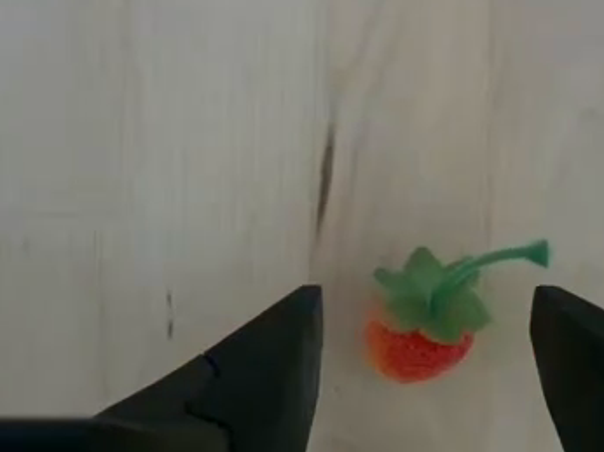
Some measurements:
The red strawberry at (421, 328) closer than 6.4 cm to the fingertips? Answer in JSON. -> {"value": true}
